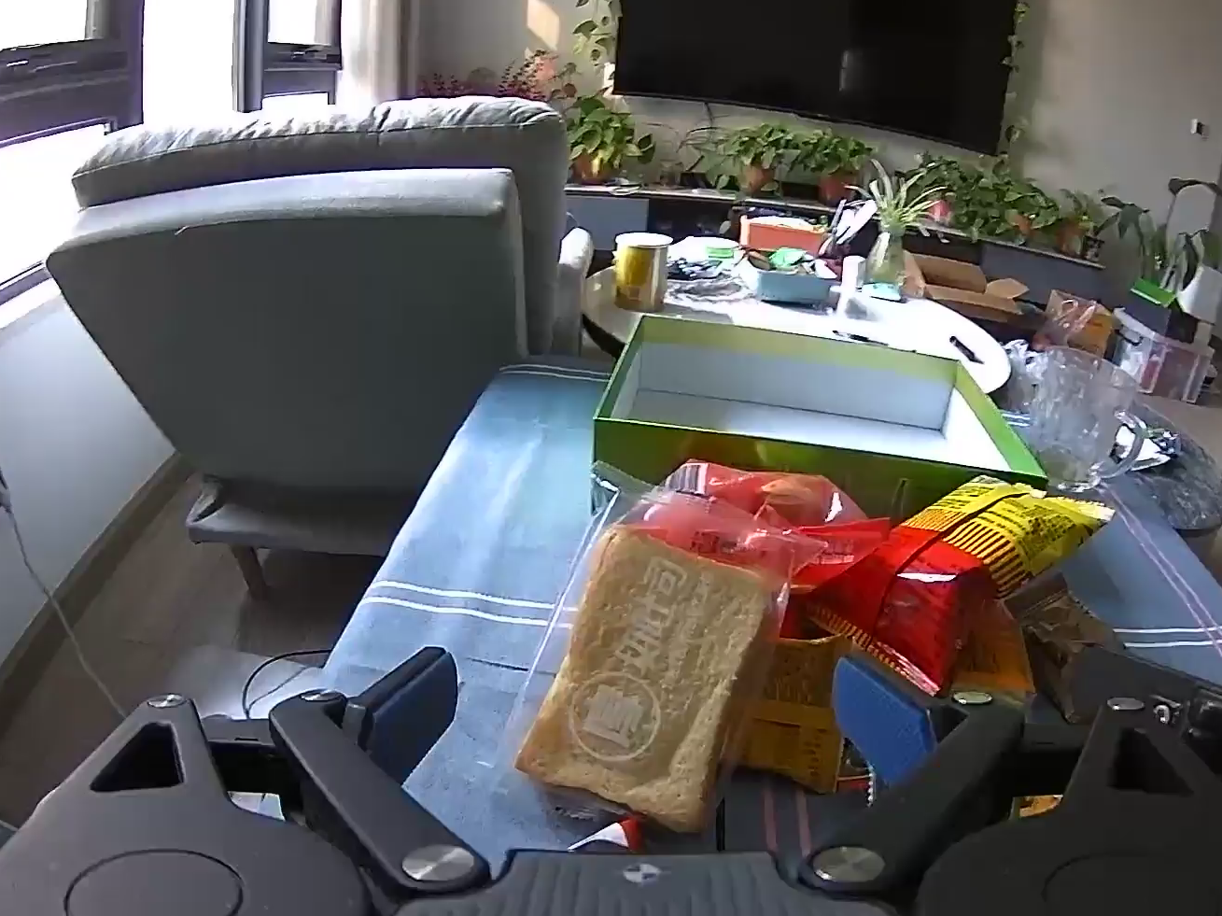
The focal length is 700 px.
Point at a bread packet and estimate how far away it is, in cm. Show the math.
Location: (656, 675)
Endpoints: (574, 620), (759, 693)
Span in pixels = sqrt((759 - 574)^2 + (693 - 620)^2) = 199 px
Real span: about 7.6 cm
Distance = focal length * real span / span in pixels = 700 * 7.6 / 199 = 26.7 cm
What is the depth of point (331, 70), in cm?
185.5
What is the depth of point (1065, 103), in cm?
224.9
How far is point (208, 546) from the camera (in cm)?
114.3
